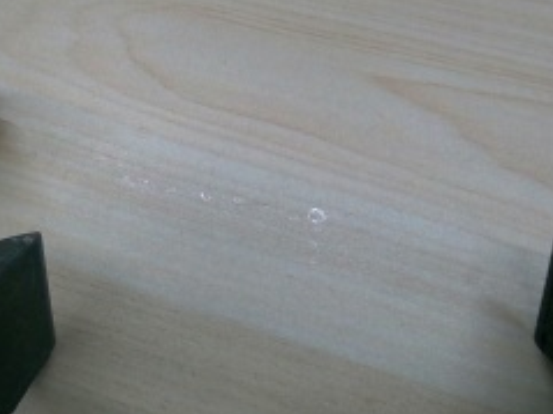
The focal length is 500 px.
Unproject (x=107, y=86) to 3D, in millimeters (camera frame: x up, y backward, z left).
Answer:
(30, -124, 42)

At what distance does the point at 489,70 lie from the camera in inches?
5.22

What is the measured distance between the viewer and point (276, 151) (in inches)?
4.62

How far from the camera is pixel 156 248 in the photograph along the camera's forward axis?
0.104m

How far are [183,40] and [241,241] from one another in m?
0.061

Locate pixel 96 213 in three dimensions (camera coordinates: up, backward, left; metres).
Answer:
(-0.002, -0.107, 0.039)

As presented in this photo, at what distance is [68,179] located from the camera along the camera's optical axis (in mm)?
111

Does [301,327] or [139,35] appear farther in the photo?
[139,35]

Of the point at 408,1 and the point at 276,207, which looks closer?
the point at 276,207

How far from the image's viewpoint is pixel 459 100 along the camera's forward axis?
12.7 centimetres

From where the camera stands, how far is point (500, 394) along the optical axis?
3.71 inches

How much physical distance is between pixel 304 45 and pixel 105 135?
0.186 ft

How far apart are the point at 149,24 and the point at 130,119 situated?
0.032 metres

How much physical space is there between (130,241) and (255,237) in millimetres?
26

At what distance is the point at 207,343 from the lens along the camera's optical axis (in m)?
0.095

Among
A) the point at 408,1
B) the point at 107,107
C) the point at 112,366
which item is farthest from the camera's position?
the point at 408,1

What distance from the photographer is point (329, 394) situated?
3.63 inches

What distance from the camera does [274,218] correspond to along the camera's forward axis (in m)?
0.109

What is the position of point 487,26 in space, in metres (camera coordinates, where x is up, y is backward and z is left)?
(0.049, -0.140, -0.057)

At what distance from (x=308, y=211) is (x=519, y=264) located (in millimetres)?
45

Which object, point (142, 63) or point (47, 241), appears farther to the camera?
point (142, 63)

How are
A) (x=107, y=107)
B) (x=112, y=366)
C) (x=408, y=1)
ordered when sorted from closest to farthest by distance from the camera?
1. (x=112, y=366)
2. (x=107, y=107)
3. (x=408, y=1)

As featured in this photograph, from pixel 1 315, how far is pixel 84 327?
0.032 meters
